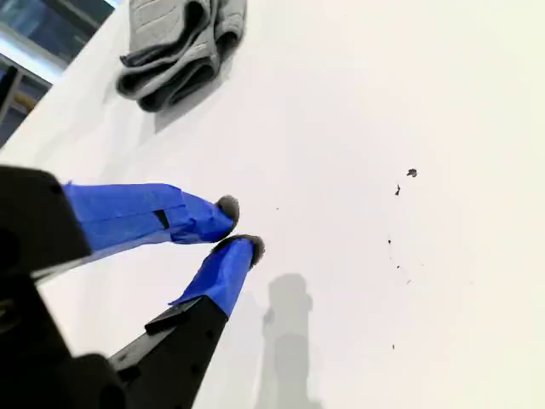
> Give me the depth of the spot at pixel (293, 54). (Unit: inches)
Approximately 8.2 in.
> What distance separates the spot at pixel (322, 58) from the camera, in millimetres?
Approximately 191 mm.
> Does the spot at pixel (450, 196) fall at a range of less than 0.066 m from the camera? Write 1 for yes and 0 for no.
0
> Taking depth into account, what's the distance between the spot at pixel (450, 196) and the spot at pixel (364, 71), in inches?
Approximately 2.8 in.
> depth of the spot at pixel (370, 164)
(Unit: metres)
Approximately 0.152 m.
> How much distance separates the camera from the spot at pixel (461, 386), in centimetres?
Approximately 11.1 cm.
